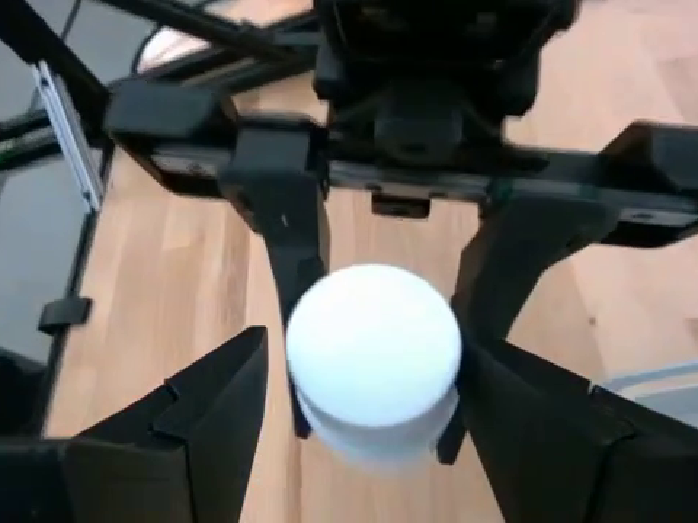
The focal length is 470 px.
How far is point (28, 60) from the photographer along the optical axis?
42.8cm

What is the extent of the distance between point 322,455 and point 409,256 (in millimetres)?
146

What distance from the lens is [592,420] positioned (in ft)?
0.21

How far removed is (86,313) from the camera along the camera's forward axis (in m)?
0.41

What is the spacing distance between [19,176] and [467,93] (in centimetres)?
61.1

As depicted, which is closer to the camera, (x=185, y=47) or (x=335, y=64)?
(x=335, y=64)

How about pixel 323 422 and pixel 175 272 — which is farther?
pixel 175 272

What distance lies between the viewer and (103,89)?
0.48 m

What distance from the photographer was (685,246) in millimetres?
290

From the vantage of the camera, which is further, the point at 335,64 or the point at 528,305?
the point at 528,305

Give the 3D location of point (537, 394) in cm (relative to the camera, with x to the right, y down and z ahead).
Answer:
(2.8, 2.0, 7.4)

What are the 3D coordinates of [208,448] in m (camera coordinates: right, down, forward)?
(-0.020, 0.026, 0.064)

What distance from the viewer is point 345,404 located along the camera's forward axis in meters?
0.08

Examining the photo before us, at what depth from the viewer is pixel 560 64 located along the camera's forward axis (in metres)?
0.38

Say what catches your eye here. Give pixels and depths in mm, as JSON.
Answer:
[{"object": "round cap", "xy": [375, 346], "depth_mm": 87}]

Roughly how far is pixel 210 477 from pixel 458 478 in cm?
23.6

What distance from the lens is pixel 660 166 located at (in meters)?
0.12

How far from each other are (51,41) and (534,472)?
532 millimetres
